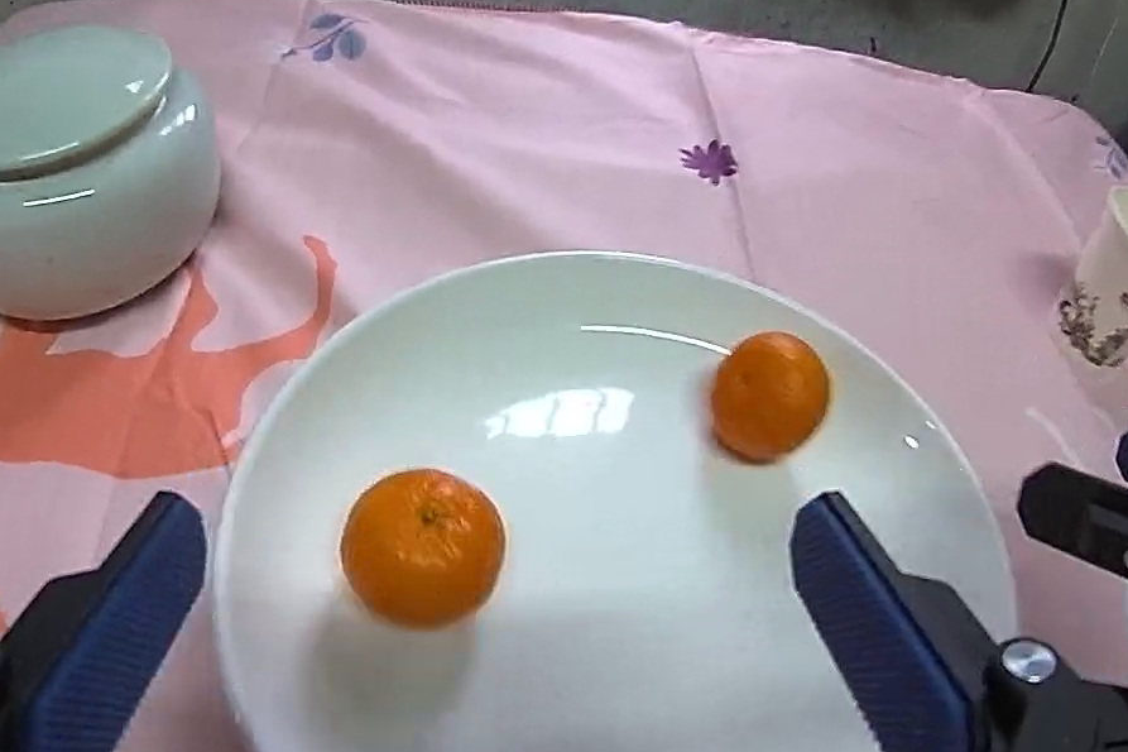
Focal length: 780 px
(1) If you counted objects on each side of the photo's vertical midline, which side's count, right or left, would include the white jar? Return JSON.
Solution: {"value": "left"}
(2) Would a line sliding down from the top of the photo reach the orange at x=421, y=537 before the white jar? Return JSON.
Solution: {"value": "no"}
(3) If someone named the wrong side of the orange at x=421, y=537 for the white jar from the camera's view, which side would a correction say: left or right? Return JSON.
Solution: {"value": "left"}
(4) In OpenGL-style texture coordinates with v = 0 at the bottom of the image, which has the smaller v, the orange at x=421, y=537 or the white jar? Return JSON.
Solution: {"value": "the orange"}
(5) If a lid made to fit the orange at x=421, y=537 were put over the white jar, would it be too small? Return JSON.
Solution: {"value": "yes"}
